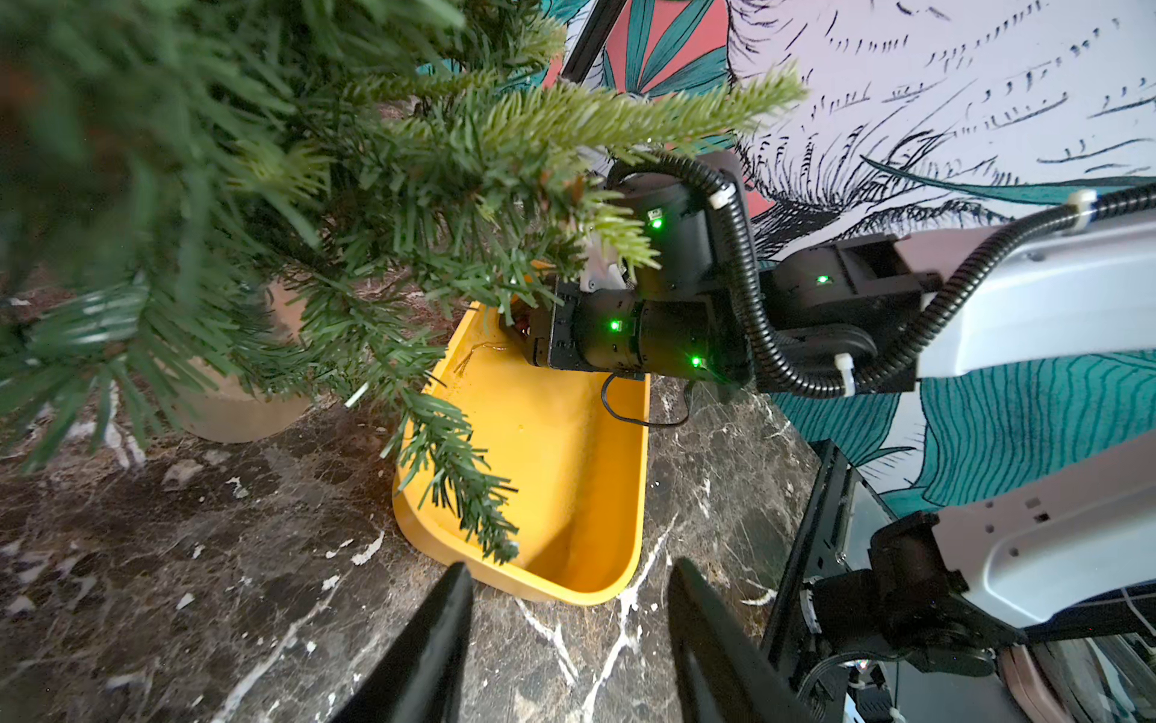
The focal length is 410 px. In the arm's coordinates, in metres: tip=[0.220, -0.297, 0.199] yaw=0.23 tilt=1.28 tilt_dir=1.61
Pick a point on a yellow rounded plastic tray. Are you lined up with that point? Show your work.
Yellow rounded plastic tray: pixel (563, 469)
Going straight down, the gripper lands at: (379, 678)
Gap right in the picture ≈ 0.106 m
Gap up in the picture ≈ 0.137 m
Picture right, in the arm's axes = (cos(yaw), sin(yaw)) = (cos(0.23), sin(0.23)) = (0.974, 0.228)
Picture up, in the arm's axes = (-sin(yaw), cos(yaw)) = (-0.228, 0.974)
Move = gap right × picture right + gap up × picture up = 0.106 × (0.974, 0.228) + 0.137 × (-0.228, 0.974) = (0.072, 0.158) m
Goal = tip + move = (0.220, -0.297) + (0.072, 0.158) = (0.292, -0.139) m
Distance to move = √(0.072² + 0.158²) = 0.174 m
Lined up (within 0.02 m)? 0.174 ≥ 0.02, so no
